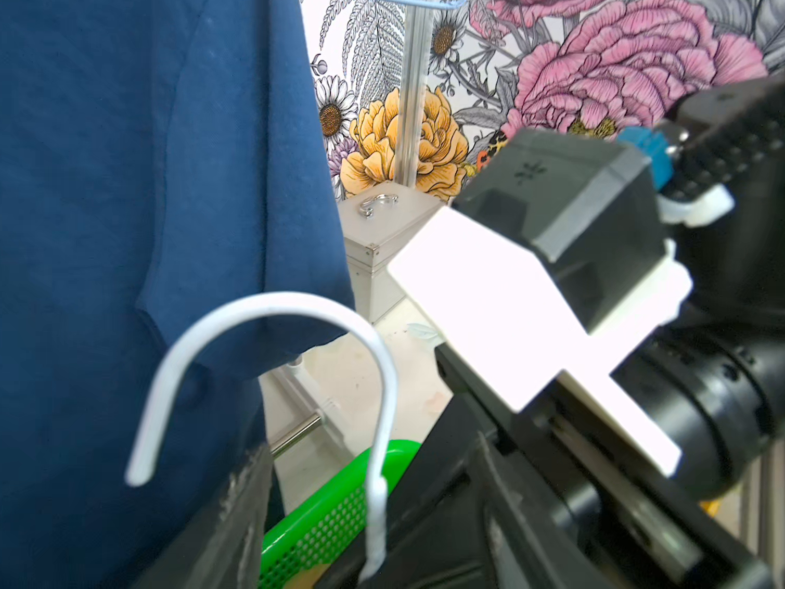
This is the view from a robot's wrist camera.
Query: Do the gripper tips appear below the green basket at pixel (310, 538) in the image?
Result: No.
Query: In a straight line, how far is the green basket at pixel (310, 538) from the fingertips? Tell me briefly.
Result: From the end effector fingertips to the green basket at pixel (310, 538) it is 0.291 m.
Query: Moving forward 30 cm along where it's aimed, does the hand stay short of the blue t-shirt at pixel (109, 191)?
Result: No.
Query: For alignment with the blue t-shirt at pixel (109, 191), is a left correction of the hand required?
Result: Yes.
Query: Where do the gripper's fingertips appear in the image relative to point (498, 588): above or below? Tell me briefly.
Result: The gripper's fingertips appear above point (498, 588) in the image.
